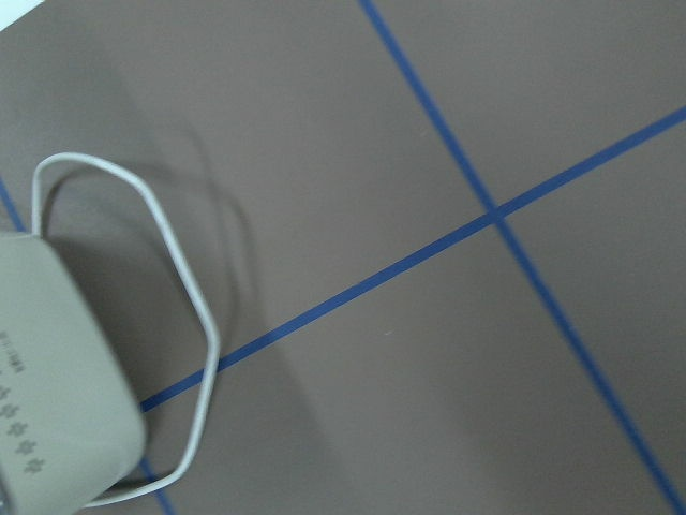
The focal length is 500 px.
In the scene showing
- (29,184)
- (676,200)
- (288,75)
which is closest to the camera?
(676,200)

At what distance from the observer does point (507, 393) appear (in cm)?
41.4

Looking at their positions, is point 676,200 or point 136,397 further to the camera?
point 136,397

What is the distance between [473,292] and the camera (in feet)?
1.381

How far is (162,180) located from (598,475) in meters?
0.457

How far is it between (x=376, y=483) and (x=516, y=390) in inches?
5.78

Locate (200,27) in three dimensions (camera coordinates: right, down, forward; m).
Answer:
(-0.133, -0.218, 0.466)

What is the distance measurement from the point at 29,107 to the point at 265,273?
0.299 metres

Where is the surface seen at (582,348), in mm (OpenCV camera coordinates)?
(192, 71, 399)

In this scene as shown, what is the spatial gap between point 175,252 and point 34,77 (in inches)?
9.55

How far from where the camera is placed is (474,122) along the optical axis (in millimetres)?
421

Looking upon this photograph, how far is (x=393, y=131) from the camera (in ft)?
1.423

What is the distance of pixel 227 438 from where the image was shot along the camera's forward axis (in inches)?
18.31

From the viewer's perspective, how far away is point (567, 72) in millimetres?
407

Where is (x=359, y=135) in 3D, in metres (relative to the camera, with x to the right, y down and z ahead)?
(0.015, -0.109, 0.439)

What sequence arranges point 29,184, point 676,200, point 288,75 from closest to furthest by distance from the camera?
point 676,200
point 288,75
point 29,184

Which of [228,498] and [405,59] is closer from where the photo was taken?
[405,59]

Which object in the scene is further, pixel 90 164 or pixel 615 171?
pixel 90 164

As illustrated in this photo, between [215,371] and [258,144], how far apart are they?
0.212 metres

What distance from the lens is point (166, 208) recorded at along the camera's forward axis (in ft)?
1.549

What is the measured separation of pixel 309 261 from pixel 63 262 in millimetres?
242

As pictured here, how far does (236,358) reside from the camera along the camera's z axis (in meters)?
0.460

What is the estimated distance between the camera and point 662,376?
390 mm
